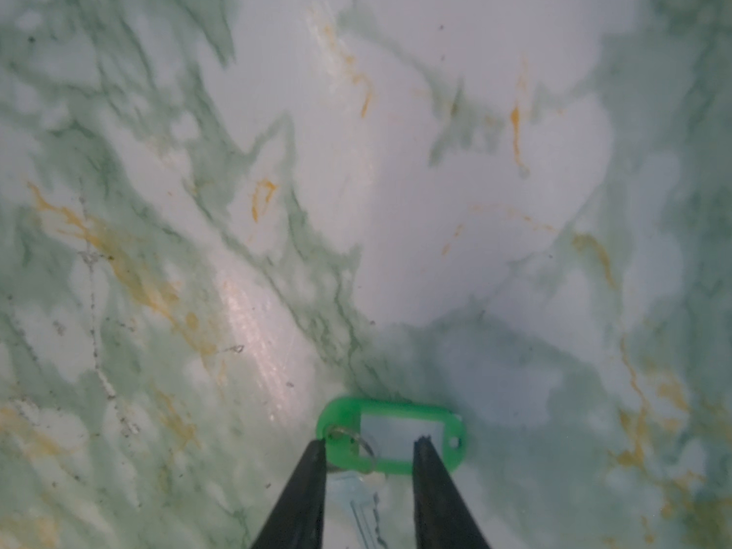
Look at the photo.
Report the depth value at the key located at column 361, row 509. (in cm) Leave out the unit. 11.8
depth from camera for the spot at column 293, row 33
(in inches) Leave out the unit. 3.4
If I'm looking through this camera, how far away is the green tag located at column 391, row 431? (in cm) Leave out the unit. 10.7
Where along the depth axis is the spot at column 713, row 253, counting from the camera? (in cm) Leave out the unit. 8.8
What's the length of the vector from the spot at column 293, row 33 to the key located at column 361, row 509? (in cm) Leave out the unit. 14.3
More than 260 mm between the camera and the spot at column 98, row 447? no
